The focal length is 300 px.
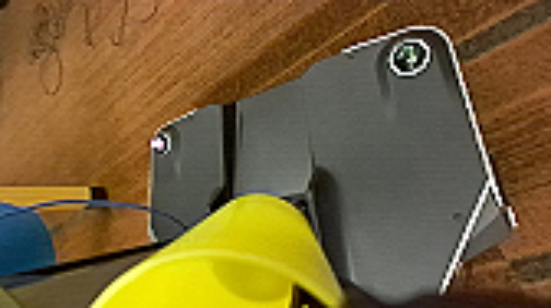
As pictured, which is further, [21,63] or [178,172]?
[21,63]

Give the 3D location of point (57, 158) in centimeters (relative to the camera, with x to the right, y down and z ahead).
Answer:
(-110.3, 2.4, 149.7)

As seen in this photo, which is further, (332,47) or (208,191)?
(332,47)

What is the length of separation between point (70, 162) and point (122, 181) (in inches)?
16.99

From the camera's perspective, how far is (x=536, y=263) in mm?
567

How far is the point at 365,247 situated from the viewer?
425mm

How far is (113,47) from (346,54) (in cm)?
120.7

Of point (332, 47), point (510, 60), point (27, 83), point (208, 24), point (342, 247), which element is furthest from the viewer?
point (27, 83)

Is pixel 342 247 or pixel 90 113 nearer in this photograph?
pixel 342 247

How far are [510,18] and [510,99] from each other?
17.1 cm

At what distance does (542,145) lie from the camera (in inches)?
22.46

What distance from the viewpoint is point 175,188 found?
26.02 inches

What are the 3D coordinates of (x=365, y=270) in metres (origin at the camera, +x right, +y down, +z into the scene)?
(0.128, 0.165, 0.419)

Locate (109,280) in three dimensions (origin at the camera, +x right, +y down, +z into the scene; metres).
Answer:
(-0.147, 0.113, 0.263)

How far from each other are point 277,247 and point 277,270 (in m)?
0.019

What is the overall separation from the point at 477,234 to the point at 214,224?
371 millimetres

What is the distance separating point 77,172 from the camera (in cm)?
139.1

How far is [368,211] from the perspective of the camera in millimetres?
433

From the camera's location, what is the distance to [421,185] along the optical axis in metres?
0.406

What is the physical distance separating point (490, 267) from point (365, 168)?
0.399 m

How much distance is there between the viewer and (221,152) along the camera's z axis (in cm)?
61.0

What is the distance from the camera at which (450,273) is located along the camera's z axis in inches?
14.44

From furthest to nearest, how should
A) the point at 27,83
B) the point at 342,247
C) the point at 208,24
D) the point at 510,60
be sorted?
the point at 27,83, the point at 208,24, the point at 510,60, the point at 342,247
